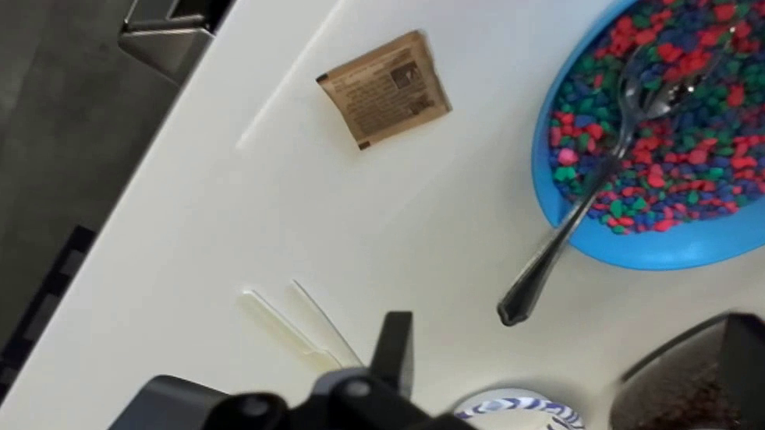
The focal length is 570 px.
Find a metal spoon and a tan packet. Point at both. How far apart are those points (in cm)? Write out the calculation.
Metal spoon: at (646, 104), depth ≈ 28.2 cm
Tan packet: at (382, 87), depth ≈ 30.7 cm
Difference across the image ≈ 13.4 cm
Depth difference = 30.7 − 28.2 = 2.5 cm
Distance = √(difference across the image² + depth difference²) = √(13.4² + 2.5²) = 13.6 cm
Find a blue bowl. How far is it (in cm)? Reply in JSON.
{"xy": [701, 243], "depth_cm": 33.6}
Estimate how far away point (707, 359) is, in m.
0.430
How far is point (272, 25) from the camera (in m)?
0.285
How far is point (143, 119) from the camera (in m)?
1.259
